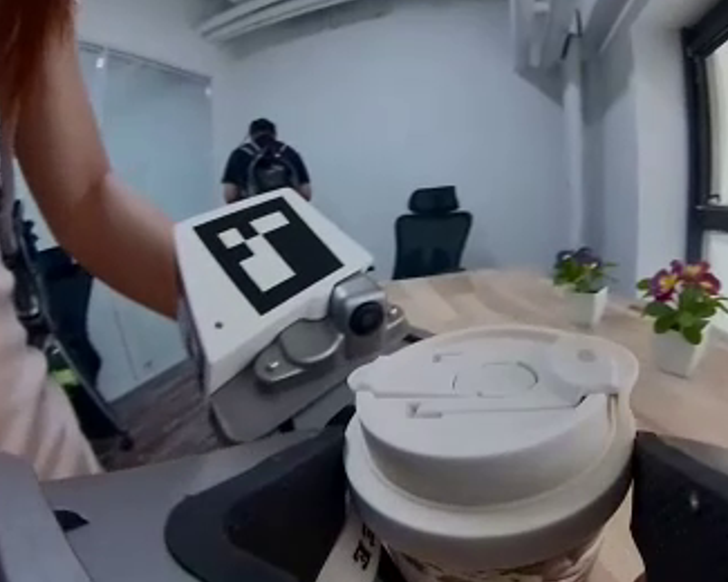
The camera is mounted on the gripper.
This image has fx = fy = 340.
Input: Find a white lid and give the pixel. If something is missing from the image, reply "absent".
Output: (491, 406)
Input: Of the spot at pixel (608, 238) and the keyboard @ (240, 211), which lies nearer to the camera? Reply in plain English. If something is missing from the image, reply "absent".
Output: absent
